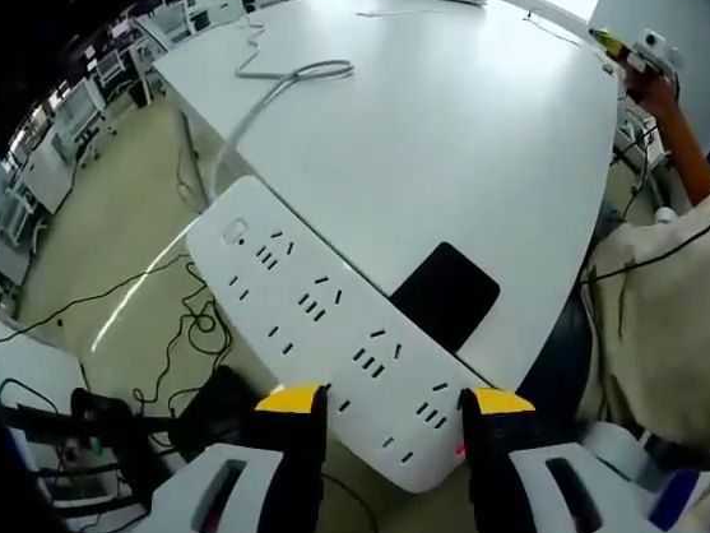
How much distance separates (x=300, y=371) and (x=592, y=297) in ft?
1.340

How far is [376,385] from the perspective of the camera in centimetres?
12.3

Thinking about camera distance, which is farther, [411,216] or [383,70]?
[383,70]

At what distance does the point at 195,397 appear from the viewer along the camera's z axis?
2.459ft

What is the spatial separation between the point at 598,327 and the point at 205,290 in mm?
1197

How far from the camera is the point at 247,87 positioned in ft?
0.890

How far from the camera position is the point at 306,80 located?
26.4 centimetres

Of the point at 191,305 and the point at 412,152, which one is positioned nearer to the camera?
the point at 412,152

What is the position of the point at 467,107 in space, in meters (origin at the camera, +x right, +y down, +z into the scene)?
(0.114, -0.170, 0.231)

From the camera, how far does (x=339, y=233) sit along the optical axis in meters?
0.173

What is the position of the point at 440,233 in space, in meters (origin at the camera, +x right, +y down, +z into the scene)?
(0.056, -0.021, 0.169)

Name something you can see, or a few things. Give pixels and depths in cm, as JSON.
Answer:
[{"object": "strip", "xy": [328, 319], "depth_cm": 13.8}]

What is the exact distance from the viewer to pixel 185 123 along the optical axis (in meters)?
0.674

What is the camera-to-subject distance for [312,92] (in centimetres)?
24.9

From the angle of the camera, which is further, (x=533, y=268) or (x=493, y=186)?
(x=493, y=186)

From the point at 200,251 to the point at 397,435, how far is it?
0.538 ft

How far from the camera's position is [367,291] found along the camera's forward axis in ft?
0.466

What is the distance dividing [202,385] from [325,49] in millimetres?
1079
